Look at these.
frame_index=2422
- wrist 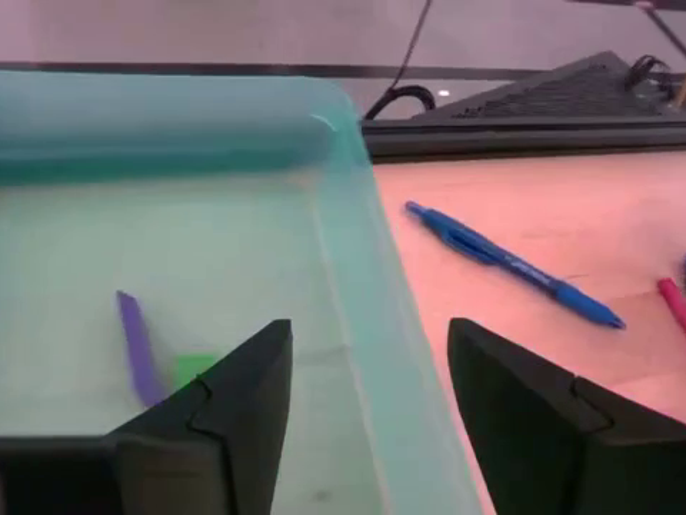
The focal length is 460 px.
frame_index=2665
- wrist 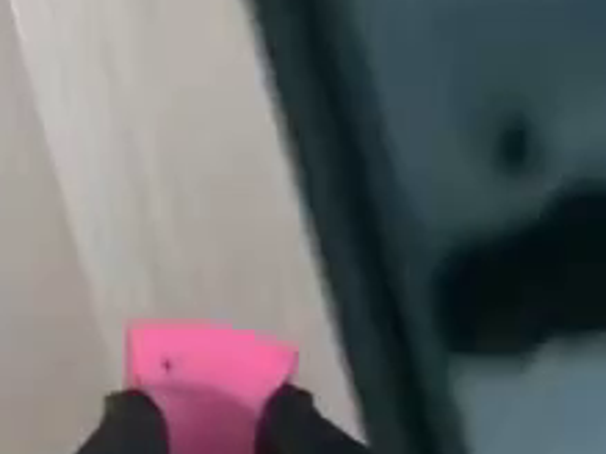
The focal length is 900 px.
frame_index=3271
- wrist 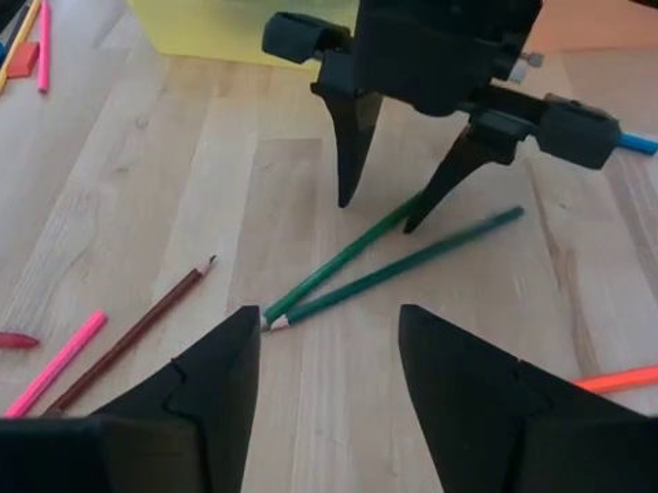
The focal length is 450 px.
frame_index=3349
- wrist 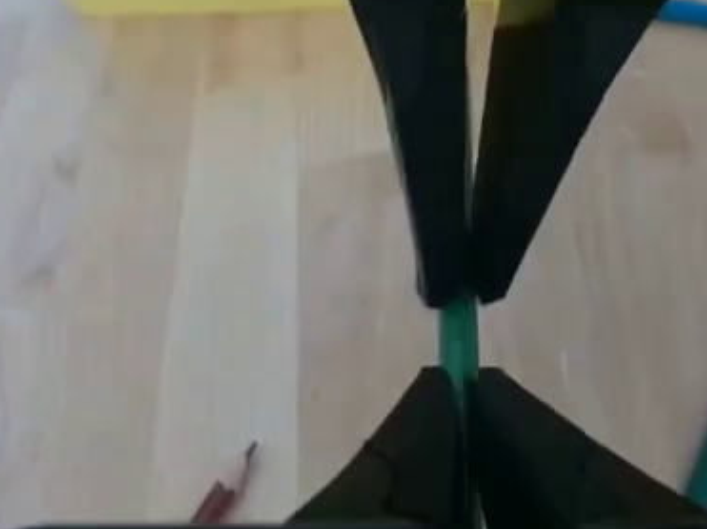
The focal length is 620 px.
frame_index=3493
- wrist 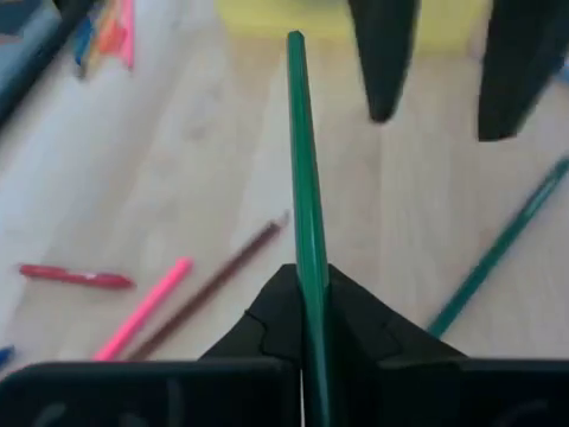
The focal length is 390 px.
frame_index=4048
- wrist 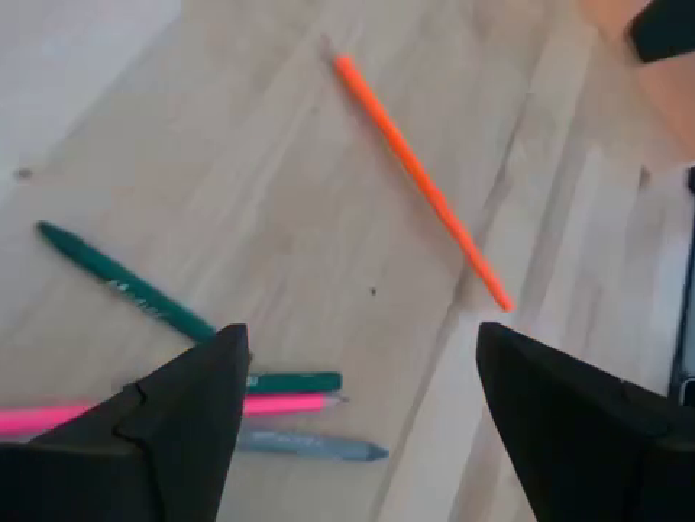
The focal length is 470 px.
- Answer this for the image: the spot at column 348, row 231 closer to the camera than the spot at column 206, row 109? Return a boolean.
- False
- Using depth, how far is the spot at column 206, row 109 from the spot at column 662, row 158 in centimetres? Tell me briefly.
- Just about 41.0 centimeters.
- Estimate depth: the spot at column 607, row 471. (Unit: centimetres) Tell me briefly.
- 6.8 centimeters.
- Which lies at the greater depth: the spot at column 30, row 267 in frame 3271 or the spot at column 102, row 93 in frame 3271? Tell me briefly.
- The spot at column 102, row 93 in frame 3271.
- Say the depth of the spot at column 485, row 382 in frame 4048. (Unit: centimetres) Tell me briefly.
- Depth: 10.5 centimeters.
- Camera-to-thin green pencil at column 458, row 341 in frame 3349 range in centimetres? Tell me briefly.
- Roughly 10.8 centimeters.
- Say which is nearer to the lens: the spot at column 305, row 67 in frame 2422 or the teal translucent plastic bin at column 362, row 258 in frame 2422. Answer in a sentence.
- I'd say the teal translucent plastic bin at column 362, row 258 in frame 2422.
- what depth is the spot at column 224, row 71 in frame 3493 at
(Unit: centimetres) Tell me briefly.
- Roughly 36.7 centimeters.
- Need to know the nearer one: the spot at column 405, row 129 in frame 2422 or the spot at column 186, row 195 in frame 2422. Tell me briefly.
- The spot at column 186, row 195 in frame 2422.
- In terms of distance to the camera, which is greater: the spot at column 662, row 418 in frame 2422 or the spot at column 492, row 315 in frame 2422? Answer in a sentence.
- I'd go with the spot at column 492, row 315 in frame 2422.
